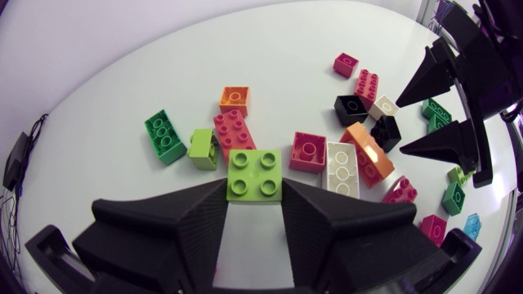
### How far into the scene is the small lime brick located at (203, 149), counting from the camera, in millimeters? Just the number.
167

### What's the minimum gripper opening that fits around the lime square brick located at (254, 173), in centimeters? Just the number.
3.1

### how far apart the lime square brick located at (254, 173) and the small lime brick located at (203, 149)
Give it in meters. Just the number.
0.078

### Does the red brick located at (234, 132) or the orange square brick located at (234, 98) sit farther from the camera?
orange square brick

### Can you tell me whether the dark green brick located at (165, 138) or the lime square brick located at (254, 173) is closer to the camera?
lime square brick

